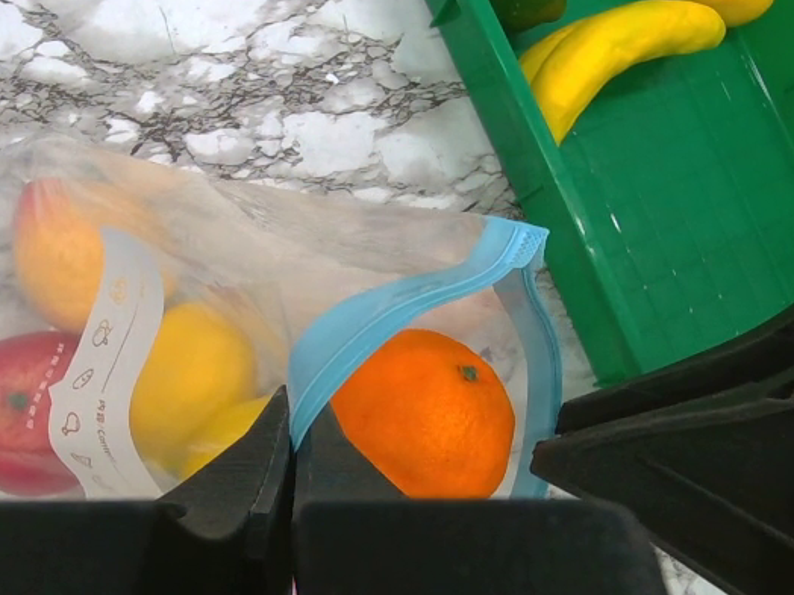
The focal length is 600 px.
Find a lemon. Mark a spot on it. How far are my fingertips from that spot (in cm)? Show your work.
Where the fingertips would meet: pixel (302, 399), depth: about 14.9 cm
Lemon: pixel (191, 379), depth: about 27.0 cm
Forward = object depth - fingertip depth = 27.0 - 14.9 = 12.1 cm
Right of the fingertips: about -5.6 cm
Down from the fingertips: about 0.6 cm
Straight-line distance = sqrt(forward^2 + right^2 + down^2) = sqrt(12.1^2 + (-5.6)^2 + 0.6^2) = 13.3 cm
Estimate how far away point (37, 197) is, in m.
0.304
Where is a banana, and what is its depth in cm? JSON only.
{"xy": [612, 47], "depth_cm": 32.3}
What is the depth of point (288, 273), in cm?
34.9
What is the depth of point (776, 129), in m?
0.419
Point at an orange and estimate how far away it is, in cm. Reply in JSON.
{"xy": [423, 412], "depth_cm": 19.9}
